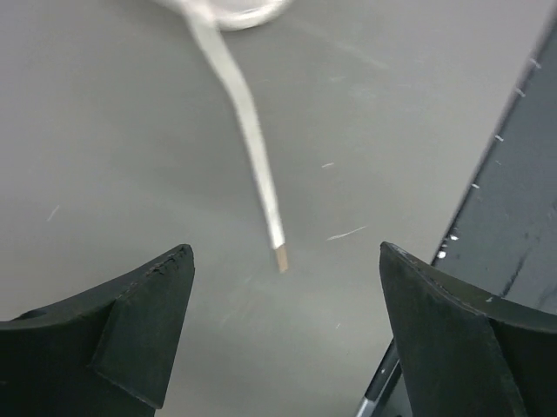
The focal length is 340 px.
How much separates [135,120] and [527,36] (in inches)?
10.58

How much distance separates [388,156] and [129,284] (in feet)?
0.623

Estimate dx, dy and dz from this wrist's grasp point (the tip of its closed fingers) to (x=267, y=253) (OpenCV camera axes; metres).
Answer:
(-0.012, 0.012, 0.089)

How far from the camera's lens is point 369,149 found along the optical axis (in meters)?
0.233

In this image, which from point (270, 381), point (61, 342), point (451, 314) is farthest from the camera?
point (270, 381)

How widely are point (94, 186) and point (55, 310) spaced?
16.9 cm

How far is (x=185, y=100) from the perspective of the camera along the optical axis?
0.219 meters

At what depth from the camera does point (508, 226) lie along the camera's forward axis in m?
0.245

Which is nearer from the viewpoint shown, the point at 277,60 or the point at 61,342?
the point at 61,342

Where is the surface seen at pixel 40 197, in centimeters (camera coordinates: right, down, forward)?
(-15.9, -0.8, 22.1)

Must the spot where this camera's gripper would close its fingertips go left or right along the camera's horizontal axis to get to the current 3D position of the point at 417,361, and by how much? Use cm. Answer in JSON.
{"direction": "right", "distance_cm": 4.1}

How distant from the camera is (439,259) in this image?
0.810 ft

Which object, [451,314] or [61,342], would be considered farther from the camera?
[451,314]

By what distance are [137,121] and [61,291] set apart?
12.8 centimetres

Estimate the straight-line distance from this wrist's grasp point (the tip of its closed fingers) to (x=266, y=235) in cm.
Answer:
8.8

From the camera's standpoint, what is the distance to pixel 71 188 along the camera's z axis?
0.222 metres

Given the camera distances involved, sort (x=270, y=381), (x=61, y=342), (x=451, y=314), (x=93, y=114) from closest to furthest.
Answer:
1. (x=61, y=342)
2. (x=451, y=314)
3. (x=93, y=114)
4. (x=270, y=381)

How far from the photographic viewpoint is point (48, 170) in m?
0.219

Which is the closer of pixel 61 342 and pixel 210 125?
pixel 61 342

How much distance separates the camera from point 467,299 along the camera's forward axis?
0.292ft

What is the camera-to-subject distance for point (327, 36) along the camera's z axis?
0.720ft

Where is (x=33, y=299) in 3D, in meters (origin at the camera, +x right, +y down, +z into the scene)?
(-0.171, 0.062, 0.231)

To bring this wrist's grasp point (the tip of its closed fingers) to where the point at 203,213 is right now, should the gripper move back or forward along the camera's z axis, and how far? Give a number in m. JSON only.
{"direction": "forward", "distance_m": 0.082}

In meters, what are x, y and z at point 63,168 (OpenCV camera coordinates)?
(-0.143, -0.026, 0.219)

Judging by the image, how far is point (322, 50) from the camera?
22.1 cm

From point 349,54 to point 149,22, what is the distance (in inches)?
5.06

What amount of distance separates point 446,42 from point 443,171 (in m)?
0.087
